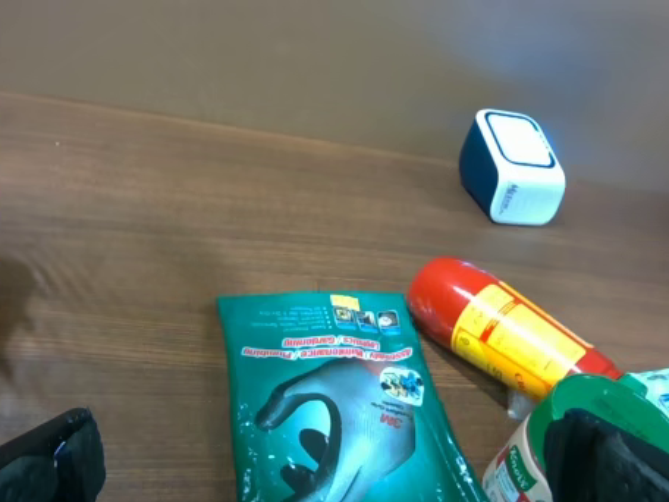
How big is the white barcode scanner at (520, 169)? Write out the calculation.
Actual size ≈ 12.0 cm
Endpoints: (459, 159), (564, 177)
Size in the image = sqrt((564 - 459)^2 + (177 - 159)^2) = 107 px
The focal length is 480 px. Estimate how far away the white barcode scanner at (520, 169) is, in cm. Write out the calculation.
Distance from the camera = focal length * actual size / size in the image = 480 * 12.0 / 107 = 53.8 cm
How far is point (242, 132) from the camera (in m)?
0.581
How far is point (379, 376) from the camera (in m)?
0.299
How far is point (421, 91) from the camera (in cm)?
58.8
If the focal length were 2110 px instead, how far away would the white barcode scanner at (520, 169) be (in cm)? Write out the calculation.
Distance from the camera = focal length * actual size / size in the image = 2110 * 12.0 / 107 = 236.6 cm
